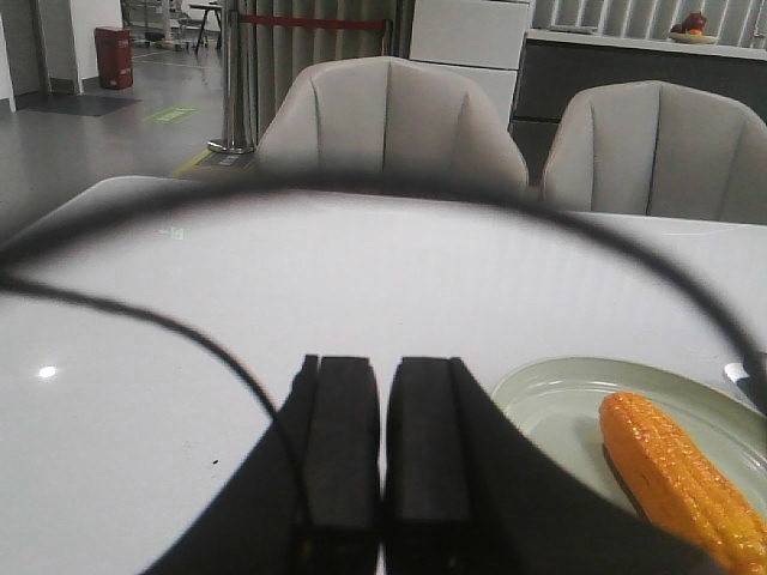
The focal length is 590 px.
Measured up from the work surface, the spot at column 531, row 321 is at 0 mm.
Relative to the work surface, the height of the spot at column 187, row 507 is 0 mm.
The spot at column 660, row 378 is 25 mm above the work surface.
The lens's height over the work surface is 258 mm.
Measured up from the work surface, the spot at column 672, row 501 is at 36 mm.
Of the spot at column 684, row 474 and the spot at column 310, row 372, the spot at column 684, row 474 is lower.
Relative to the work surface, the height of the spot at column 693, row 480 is 44 mm.
